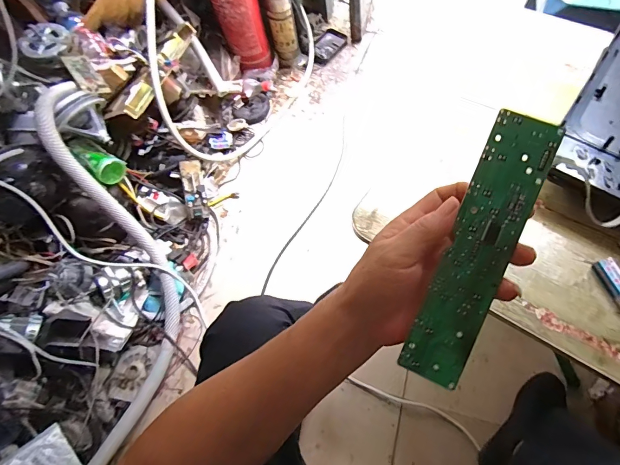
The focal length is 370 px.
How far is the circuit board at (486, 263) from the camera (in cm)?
27.0
